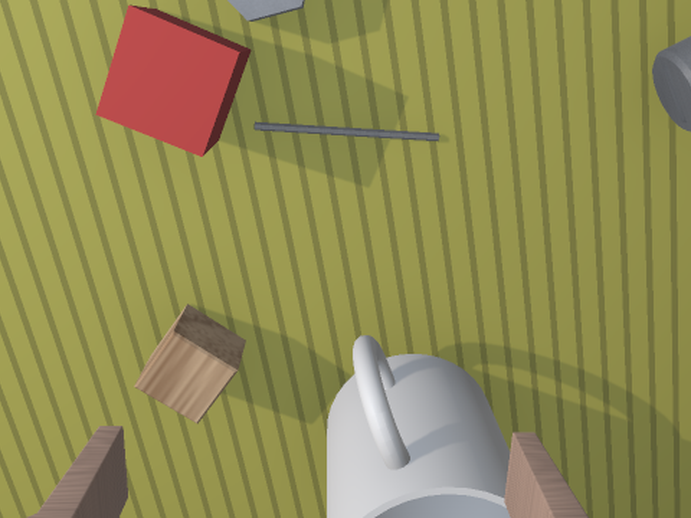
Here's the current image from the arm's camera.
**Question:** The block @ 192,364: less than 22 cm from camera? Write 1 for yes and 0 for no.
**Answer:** 0

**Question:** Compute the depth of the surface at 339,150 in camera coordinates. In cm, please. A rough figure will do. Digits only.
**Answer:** 31

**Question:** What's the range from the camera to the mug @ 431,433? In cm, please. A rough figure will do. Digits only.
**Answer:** 27

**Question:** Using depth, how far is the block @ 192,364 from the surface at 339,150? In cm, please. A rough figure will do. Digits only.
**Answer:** 12

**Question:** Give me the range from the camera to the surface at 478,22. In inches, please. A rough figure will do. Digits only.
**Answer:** 11

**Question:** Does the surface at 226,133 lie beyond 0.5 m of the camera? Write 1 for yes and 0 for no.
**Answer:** 0

